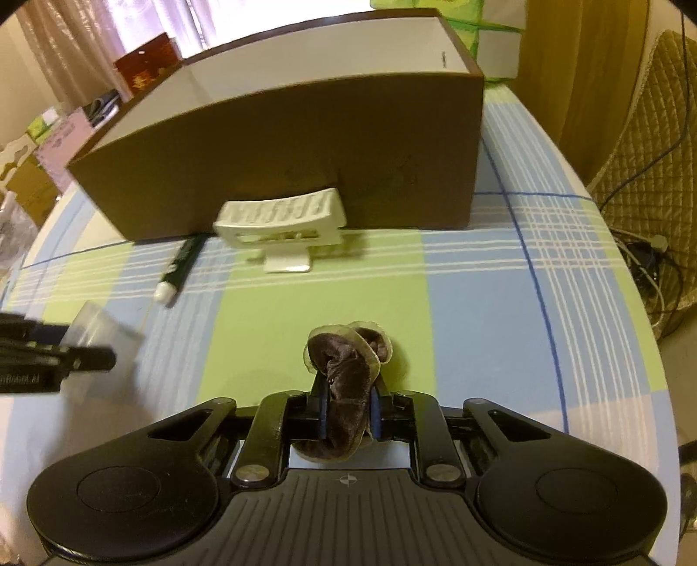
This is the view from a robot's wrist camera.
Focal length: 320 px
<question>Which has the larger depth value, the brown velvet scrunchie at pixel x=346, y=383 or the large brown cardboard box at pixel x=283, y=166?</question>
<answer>The large brown cardboard box lies farther out.</answer>
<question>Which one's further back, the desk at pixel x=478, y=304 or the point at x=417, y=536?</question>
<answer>The desk at pixel x=478, y=304, it's more distant.</answer>
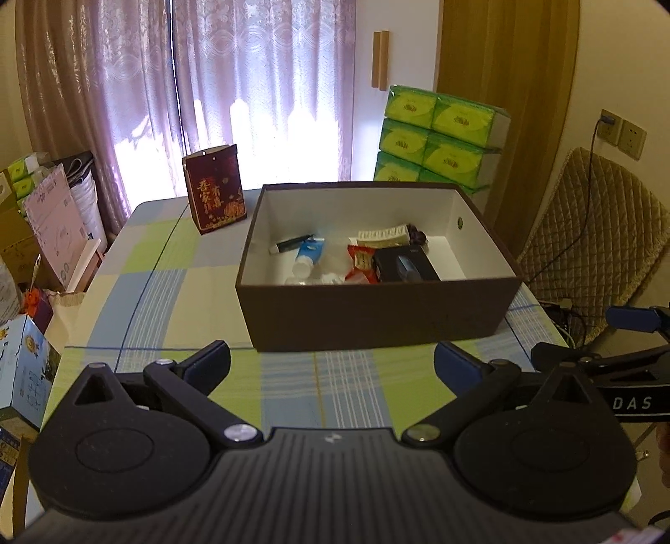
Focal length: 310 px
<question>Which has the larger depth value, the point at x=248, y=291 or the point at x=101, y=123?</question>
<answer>The point at x=101, y=123 lies farther out.</answer>
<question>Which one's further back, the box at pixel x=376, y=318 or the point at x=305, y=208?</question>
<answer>The point at x=305, y=208, it's more distant.</answer>
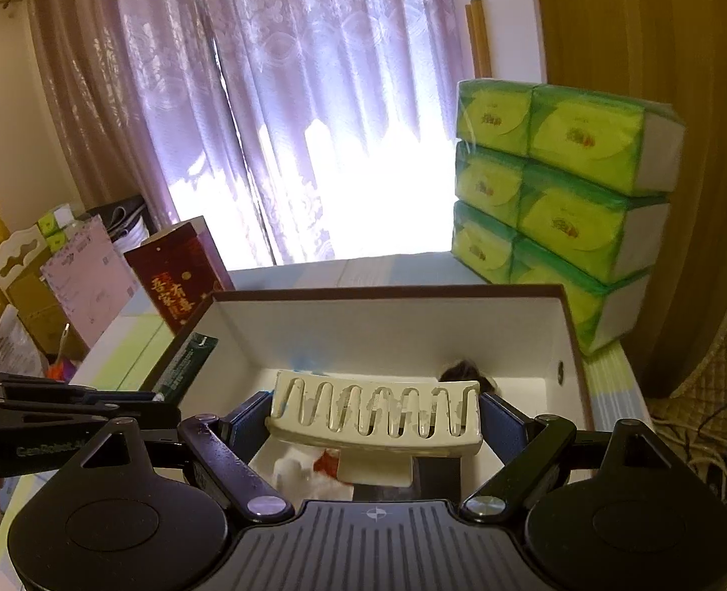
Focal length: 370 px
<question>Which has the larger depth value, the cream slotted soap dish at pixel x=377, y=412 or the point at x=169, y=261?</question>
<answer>The point at x=169, y=261 lies farther out.</answer>
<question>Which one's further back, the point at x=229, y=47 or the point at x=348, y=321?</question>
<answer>The point at x=229, y=47, it's more distant.</answer>
